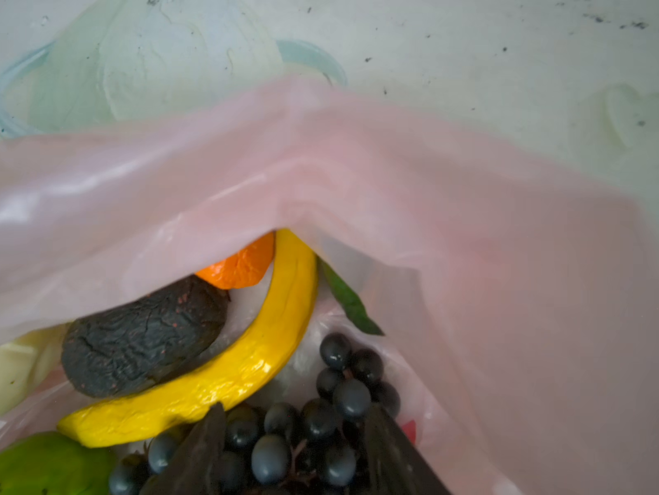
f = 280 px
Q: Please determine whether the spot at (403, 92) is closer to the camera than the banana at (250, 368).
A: No
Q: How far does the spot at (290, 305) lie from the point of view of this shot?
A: About 5.8 inches
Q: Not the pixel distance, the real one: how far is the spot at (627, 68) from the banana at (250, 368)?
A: About 10.3 inches
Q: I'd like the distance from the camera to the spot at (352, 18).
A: About 7.5 inches
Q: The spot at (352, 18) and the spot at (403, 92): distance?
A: About 2.3 inches
